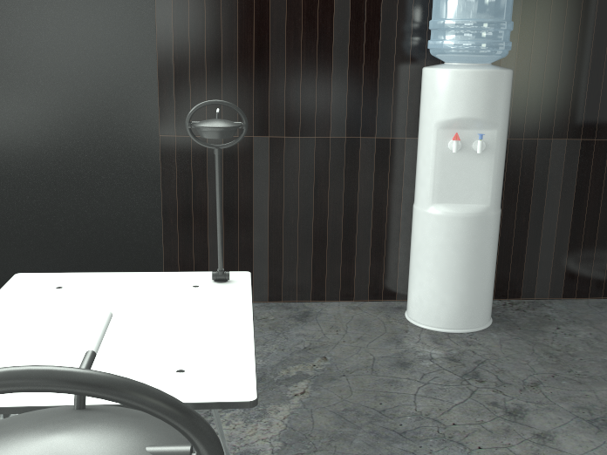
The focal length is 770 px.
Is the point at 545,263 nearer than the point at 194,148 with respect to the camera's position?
No

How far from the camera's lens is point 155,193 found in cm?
390

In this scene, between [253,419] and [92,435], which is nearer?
[92,435]

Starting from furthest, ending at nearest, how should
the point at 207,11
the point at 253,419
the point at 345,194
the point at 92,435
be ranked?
the point at 345,194 → the point at 207,11 → the point at 253,419 → the point at 92,435

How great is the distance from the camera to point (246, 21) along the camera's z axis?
3.72 metres

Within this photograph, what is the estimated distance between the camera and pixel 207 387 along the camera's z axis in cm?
157

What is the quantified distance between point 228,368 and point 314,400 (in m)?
1.39

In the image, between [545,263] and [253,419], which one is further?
[545,263]

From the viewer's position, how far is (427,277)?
3.69 metres

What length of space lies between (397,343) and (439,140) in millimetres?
952

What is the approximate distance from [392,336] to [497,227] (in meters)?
0.72

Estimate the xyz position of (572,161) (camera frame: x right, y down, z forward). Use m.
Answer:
(1.40, -0.34, 4.02)

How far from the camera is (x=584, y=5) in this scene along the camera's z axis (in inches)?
151

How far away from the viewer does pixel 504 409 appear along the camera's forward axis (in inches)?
116

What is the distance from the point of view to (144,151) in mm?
3845

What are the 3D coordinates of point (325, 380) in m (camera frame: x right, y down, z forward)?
(0.09, 0.63, 3.17)

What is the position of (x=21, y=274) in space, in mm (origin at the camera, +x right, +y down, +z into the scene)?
(-836, 138, 2302)

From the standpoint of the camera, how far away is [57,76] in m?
3.72

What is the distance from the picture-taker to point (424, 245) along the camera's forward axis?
367 centimetres

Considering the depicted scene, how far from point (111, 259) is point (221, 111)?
3.14 ft

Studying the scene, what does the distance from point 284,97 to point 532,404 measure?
185 cm

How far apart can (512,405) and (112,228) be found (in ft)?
7.00

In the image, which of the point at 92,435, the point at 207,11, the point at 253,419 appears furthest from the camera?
the point at 207,11
